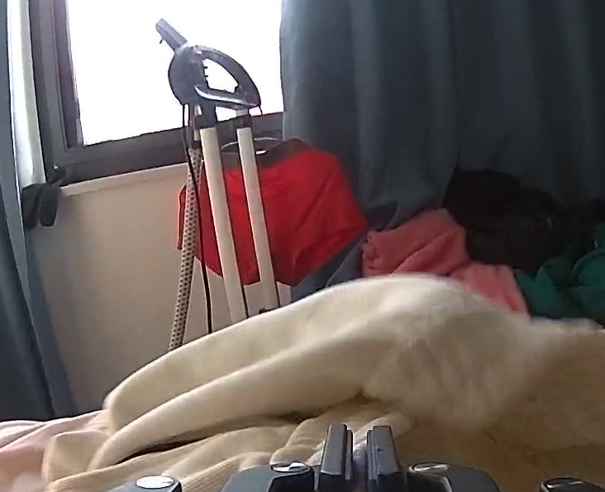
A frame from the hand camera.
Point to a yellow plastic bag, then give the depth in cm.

This photo doesn't show any yellow plastic bag.

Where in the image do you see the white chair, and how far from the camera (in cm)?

I can't tell, because I don't see any white chair.

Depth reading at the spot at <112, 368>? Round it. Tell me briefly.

166 cm, roughly.

